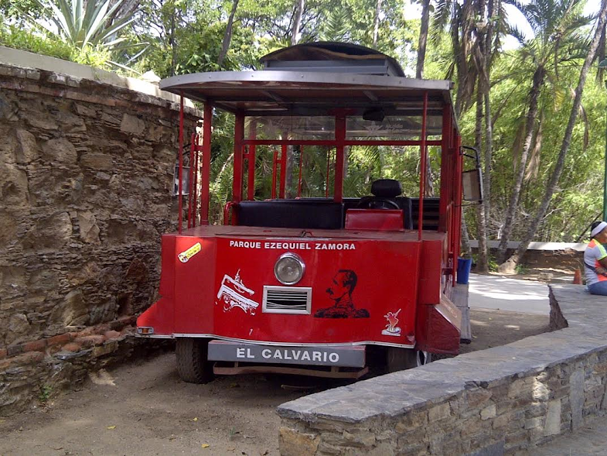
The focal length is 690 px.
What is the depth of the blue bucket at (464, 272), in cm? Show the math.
Edges: (465, 258), (462, 284)
True span ≈ 34.7 cm
Span in pixels = √((465 − 462)² + (284 − 258)²) = 26 px
Distance = focal length × true span / span in pixels = 690 × 34.7 / 26 = 920.9 cm
